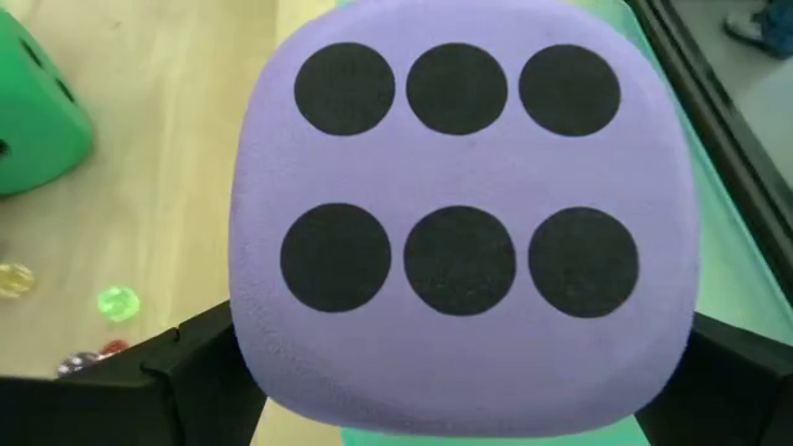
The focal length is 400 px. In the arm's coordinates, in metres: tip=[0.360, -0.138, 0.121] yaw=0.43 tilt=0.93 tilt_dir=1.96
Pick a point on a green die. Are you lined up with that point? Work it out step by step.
Green die: pixel (45, 124)
Going straight down, the gripper lands at: (436, 294)
Error right in the picture ≈ -0.201 m
Error up in the picture ≈ 0.122 m
Picture right, in the arm's axes = (cos(yaw), sin(yaw)) = (cos(0.43), sin(0.43)) = (0.909, 0.417)
Picture up, in the arm's axes = (-sin(yaw), cos(yaw)) = (-0.417, 0.909)
Move = error right × picture right + error up × picture up = -0.201 × (0.909, 0.417) + 0.122 × (-0.417, 0.909) = (-0.234, 0.027) m
Target = tip + move = (0.360, -0.138) + (-0.234, 0.027) = (0.126, -0.111) m
Distance to move = √((-0.234)² + 0.027²) = 0.236 m
Lined up (within 0.02 m)? 0.236 ≥ 0.02, so no
